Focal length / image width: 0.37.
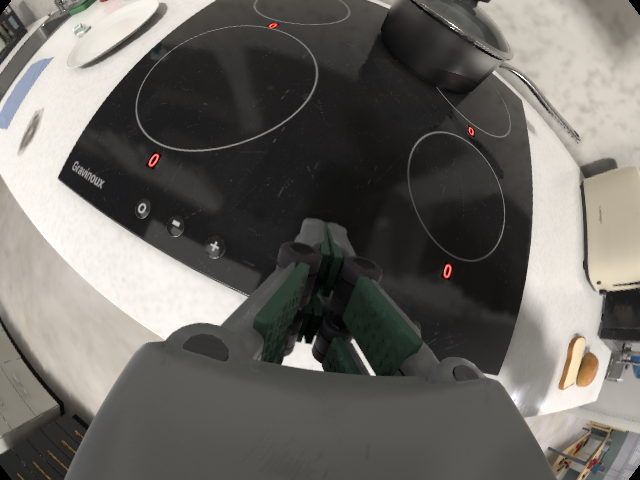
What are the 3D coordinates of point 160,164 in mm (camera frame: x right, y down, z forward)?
(-145, -68, 172)

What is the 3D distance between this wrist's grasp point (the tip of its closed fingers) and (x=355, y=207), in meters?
0.09

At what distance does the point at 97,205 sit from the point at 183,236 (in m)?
0.11

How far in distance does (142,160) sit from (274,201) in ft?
0.46

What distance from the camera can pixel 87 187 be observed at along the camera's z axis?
6.07 inches

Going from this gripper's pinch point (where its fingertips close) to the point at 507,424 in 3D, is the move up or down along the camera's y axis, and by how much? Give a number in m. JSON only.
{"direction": "down", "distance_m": 0.019}

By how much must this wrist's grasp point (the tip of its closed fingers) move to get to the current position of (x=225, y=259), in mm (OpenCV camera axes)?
(-70, -3, 44)

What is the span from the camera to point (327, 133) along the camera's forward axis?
0.20 meters

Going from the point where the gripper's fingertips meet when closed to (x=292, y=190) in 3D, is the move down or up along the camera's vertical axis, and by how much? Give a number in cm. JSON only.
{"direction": "up", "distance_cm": 5.8}

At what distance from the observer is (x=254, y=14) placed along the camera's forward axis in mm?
217

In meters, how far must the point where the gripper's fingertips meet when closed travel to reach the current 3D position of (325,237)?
0.03

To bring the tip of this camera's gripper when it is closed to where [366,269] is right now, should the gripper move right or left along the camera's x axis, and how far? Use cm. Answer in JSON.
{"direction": "right", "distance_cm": 2.0}

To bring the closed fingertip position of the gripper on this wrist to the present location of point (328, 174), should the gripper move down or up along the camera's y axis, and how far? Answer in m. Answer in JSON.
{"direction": "up", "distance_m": 0.074}

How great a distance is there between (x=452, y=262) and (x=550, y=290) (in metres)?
0.25

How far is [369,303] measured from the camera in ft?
0.24

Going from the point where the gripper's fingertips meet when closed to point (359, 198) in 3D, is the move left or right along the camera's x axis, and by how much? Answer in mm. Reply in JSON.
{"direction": "right", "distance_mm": 37}

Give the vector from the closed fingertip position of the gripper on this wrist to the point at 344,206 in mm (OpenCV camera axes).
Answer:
(23, -46, 66)

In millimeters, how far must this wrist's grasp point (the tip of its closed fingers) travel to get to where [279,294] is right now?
70

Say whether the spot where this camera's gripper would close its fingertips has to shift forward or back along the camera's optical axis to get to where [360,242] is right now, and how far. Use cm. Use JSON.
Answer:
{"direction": "forward", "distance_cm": 6.3}

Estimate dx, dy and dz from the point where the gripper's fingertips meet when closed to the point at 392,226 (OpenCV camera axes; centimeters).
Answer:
(6.6, -3.0, 7.0)
